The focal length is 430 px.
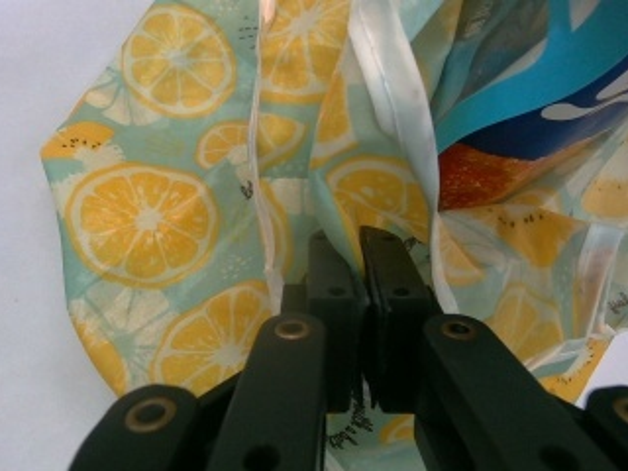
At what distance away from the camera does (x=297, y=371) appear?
61 millimetres

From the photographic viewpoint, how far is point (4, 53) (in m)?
0.204

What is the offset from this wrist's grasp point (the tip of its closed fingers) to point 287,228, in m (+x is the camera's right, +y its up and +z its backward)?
(-0.016, 0.009, -0.007)

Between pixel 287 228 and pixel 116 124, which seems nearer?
pixel 287 228

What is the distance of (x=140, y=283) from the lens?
0.511ft

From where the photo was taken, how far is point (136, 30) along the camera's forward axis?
18.8 cm

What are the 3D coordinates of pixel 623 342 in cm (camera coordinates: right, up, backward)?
(17.4, -6.0, -23.9)

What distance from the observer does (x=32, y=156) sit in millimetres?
194

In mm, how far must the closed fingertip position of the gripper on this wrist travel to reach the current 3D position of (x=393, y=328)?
38

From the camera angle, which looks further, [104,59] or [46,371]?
[104,59]

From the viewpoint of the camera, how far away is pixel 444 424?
0.221 ft

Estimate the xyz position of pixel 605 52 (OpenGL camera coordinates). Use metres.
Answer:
(0.063, 0.040, -0.092)

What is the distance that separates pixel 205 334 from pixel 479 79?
0.121 meters

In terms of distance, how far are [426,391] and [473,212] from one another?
3.87 inches

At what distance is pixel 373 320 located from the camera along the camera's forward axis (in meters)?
0.082

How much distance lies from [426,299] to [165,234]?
115mm

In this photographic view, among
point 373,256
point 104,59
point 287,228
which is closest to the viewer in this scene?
point 373,256

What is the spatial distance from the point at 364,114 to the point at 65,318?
155 millimetres

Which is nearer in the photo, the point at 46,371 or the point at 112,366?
the point at 112,366

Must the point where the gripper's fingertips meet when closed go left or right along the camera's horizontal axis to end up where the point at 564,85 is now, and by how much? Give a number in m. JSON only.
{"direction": "right", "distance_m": 0.051}

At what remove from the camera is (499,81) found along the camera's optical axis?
0.357 feet

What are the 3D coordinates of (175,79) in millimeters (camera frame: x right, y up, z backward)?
(-59, 66, -180)

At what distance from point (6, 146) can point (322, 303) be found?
18.9cm

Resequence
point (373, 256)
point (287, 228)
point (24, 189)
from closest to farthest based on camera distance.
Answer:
point (373, 256) < point (287, 228) < point (24, 189)

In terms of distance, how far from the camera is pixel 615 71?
95 millimetres

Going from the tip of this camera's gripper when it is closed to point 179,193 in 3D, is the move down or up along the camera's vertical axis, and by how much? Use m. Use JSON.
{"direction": "up", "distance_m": 0.024}
